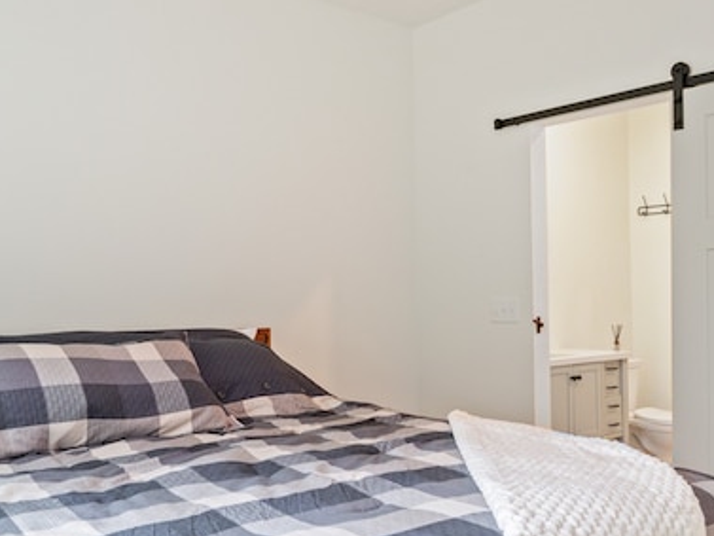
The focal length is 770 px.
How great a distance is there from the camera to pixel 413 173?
3852 mm

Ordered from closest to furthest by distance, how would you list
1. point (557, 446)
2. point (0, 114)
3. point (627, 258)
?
point (557, 446) < point (0, 114) < point (627, 258)

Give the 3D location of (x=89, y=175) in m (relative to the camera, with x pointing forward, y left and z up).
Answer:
(2.73, 0.96, 0.33)

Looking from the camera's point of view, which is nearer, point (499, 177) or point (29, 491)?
point (29, 491)

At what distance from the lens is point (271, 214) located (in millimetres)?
3267

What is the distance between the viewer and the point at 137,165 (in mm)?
2856

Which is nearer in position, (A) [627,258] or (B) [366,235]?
(B) [366,235]

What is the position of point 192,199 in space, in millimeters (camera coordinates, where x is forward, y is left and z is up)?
(3009, 649, 266)

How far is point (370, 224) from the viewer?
12.0 ft

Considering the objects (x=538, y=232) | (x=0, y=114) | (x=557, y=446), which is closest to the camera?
(x=557, y=446)

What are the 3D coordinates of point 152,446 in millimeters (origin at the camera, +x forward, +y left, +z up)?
(1886, 515, -448)

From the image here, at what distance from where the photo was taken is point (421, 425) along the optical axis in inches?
84.7

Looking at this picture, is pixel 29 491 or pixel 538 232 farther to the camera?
pixel 538 232

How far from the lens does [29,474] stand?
5.26 ft

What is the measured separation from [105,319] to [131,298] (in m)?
0.13

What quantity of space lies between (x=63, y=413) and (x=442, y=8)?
2602 millimetres

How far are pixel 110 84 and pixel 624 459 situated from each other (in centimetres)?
215

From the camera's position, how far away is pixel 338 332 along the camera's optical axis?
11.4 feet

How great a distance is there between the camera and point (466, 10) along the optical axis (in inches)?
143

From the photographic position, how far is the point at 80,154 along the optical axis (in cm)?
271

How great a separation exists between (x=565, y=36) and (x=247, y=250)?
156 centimetres

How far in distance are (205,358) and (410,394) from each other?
156cm

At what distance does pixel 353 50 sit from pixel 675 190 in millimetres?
1545
